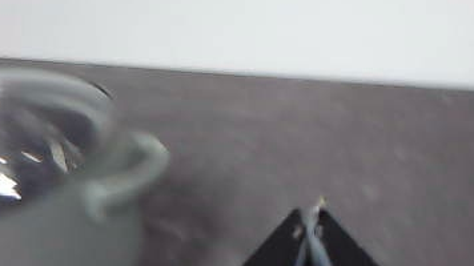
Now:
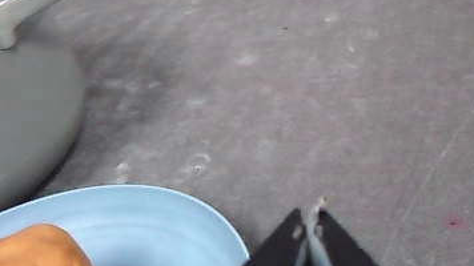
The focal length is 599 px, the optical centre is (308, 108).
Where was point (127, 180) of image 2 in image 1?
out of view
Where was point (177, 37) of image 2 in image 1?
[228, 183]
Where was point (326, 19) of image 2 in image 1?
[368, 193]
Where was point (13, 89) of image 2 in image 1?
[92, 255]
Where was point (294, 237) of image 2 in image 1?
on the gripper
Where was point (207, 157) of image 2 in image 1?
out of view
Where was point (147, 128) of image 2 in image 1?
out of view
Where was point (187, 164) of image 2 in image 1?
out of view
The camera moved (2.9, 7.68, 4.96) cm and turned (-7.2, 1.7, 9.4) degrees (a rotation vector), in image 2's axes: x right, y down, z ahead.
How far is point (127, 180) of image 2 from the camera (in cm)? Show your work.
Same point in image 1: out of view, so can't triangulate
Estimated depth: about 37.2 cm
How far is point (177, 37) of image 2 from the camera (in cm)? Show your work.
Same point in image 1: (228, 183)
Lens distortion: small
Without the rotation = (228, 183) rotated by (7.2, -1.7, -9.4) degrees = (218, 121)
Disparity in y = 121 - 37 = 84 px
Pixels from centre = 121 - 108 = 13 px
Depth = (focal length * move down - pixels from centre * move ahead) / disparity = (599 * 7.68 - 13 * 4.96) / 84 = (4600.32 - 64.48) / 84 = 4535.84 / 84 = 54.0 cm
